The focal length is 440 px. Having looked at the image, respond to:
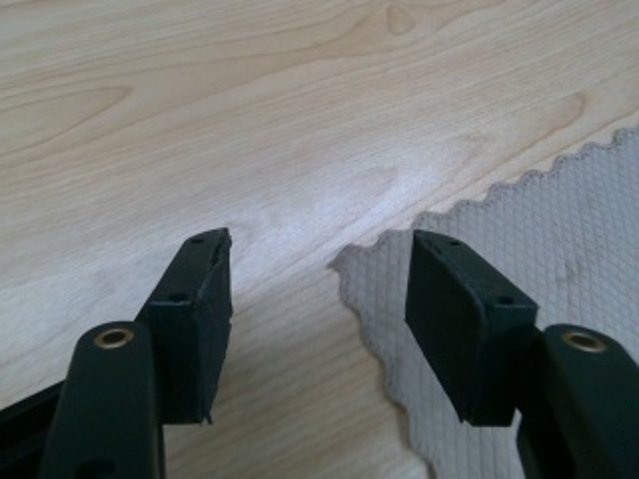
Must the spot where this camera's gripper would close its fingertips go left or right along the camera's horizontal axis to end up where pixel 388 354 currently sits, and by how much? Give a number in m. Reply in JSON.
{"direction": "right", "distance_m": 0.020}

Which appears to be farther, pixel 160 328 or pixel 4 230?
pixel 4 230

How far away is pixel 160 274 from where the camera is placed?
4.69 inches

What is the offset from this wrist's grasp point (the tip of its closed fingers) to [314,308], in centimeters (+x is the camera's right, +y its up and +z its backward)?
(0.0, -1.2, -0.9)

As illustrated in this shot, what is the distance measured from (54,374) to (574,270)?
0.499 feet

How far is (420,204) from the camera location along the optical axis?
0.463 feet

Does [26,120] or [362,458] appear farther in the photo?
[26,120]

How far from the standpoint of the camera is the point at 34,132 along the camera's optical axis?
129 mm

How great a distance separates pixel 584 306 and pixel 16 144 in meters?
0.180

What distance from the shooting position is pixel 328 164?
14.1cm

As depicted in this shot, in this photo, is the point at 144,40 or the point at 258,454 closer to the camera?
the point at 258,454

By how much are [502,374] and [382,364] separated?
0.051 metres

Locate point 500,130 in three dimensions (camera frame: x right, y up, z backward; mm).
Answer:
(63, 38, -158)

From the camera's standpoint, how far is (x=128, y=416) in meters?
0.051

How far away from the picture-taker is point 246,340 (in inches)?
4.58

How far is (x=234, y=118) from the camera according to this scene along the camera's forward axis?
0.468ft

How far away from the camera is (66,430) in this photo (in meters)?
0.048

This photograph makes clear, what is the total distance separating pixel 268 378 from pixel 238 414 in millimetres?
12

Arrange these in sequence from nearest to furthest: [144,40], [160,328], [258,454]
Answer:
[160,328] < [258,454] < [144,40]

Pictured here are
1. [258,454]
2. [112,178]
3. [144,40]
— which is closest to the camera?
[258,454]

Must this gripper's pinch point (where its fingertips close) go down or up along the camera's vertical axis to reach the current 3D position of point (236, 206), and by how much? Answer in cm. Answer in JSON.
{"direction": "up", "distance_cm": 1.8}

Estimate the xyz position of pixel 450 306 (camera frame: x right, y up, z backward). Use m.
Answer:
(0.023, -0.012, -0.080)

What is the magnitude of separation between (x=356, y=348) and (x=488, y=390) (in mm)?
51

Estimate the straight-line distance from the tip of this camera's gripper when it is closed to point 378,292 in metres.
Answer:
0.024

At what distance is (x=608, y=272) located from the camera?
0.466 feet

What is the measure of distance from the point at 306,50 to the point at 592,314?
0.127 meters

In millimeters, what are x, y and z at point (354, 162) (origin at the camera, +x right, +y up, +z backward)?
(11, 25, -143)
